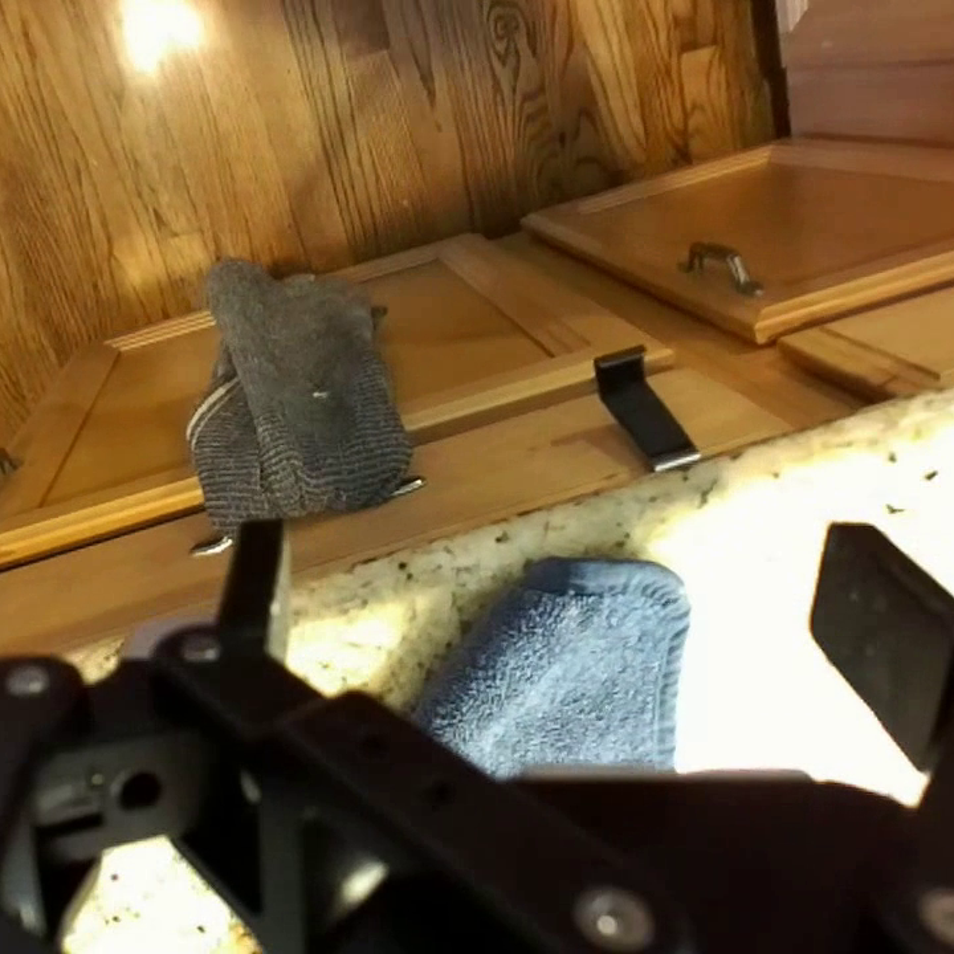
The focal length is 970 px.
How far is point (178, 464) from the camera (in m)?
0.650
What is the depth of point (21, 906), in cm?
8.1
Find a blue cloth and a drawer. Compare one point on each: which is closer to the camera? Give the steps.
Blue cloth: pixel (547, 693), depth ~ 39.1 cm
Drawer: pixel (800, 229), depth ~ 78.9 cm
Comparison: 39.1 < 78.9
Answer: blue cloth
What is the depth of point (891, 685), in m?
0.137
